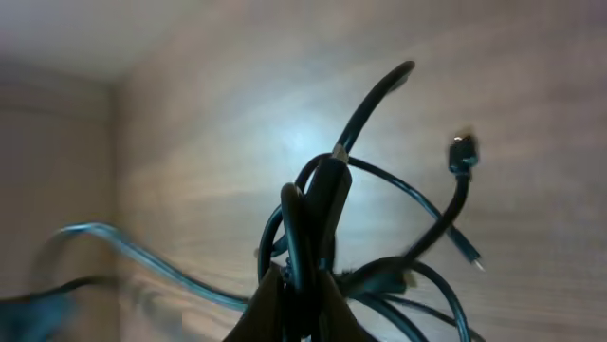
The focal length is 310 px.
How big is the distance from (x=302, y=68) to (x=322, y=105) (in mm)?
72

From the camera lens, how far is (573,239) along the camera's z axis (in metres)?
0.271

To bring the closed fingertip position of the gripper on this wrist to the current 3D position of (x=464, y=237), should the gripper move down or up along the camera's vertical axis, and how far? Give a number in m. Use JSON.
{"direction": "down", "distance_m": 0.037}

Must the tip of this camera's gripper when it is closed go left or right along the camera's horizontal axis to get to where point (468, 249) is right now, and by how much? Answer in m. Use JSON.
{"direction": "right", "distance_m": 0.177}

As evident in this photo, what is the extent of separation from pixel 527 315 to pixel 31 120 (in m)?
1.043

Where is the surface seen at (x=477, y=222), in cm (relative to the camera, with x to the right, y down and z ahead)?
(18.4, 5.4, 31.7)

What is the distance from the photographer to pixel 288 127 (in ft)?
1.567

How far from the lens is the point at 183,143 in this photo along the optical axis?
0.659m

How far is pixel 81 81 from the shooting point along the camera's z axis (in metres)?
0.852

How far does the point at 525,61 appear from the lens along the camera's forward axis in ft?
0.966

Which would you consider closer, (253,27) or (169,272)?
(253,27)

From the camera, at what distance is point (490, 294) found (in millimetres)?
309

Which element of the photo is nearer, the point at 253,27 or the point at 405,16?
the point at 405,16

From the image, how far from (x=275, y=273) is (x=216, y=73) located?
0.571 metres

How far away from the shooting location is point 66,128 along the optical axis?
2.689ft

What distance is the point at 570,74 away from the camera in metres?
0.275

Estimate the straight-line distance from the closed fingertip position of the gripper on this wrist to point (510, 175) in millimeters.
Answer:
294

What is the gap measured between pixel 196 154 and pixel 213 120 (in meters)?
0.085

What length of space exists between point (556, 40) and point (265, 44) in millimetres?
386

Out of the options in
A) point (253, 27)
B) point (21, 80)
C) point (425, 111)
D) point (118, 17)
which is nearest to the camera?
point (425, 111)

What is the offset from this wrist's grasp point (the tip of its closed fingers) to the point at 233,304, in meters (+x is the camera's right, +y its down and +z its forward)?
(-0.119, 0.205, 0.454)

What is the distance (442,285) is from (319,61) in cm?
33.0

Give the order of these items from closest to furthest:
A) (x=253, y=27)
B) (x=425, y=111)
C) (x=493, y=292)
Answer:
(x=493, y=292), (x=425, y=111), (x=253, y=27)

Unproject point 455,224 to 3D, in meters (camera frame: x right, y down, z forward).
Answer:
(0.168, 0.059, 0.331)

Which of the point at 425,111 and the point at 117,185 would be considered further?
the point at 117,185

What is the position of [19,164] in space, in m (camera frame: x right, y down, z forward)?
(-0.680, -0.013, 0.738)

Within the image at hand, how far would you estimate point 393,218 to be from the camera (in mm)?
373
